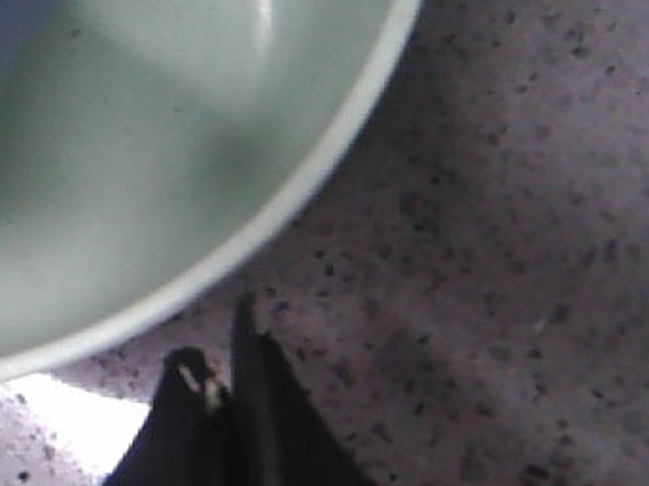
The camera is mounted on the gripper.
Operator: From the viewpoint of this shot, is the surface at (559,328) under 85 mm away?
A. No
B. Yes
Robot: A.
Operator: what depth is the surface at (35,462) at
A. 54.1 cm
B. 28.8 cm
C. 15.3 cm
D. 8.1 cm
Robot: C.
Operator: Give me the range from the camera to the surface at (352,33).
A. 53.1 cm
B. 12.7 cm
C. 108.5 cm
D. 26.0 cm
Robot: B.
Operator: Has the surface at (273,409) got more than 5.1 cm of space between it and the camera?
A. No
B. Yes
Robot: B.
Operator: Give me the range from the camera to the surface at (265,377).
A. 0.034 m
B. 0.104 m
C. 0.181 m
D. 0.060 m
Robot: B.
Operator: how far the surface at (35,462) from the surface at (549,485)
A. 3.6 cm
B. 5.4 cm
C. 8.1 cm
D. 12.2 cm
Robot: C.
